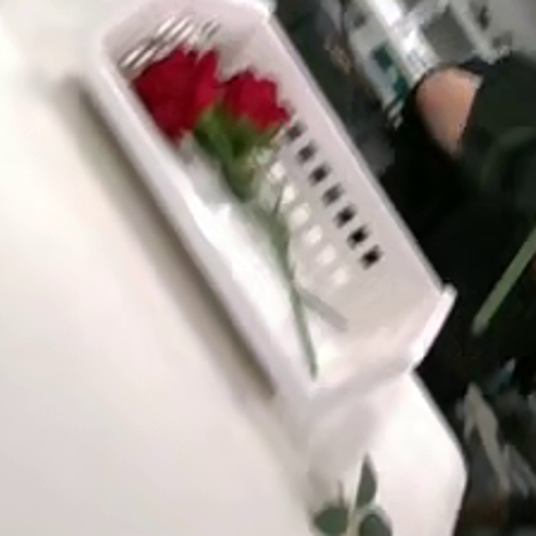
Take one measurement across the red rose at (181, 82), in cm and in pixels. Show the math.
Actual size ≈ 5.8 cm
Edges: (163, 55), (202, 113)
Apparent size = √((202 - 163)² + (113 - 55)²) = 70 px
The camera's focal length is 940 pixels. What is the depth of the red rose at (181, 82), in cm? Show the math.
Distance = focal length · actual size / apparent size = 940 · 5.8 / 70 = 77.9 cm
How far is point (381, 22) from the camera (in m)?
2.991
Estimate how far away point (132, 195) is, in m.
0.734
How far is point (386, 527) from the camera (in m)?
0.782
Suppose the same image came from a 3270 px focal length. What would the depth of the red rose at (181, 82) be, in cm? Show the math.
Distance = focal length · actual size / apparent size = 3270 · 5.8 / 70 = 270.9 cm
